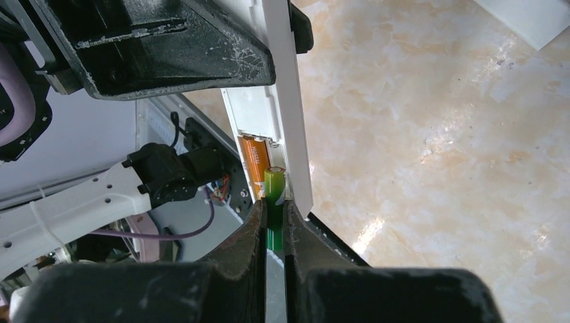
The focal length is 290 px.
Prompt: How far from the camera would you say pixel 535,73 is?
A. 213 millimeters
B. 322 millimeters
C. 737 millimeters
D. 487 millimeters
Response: A. 213 millimeters

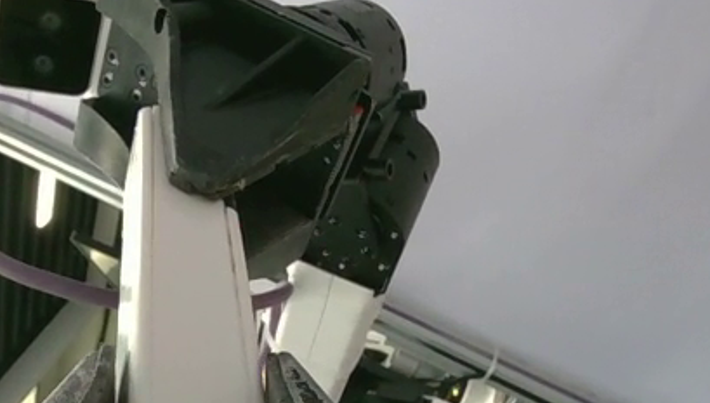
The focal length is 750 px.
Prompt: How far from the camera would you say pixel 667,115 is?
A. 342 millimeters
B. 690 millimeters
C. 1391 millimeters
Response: B. 690 millimeters

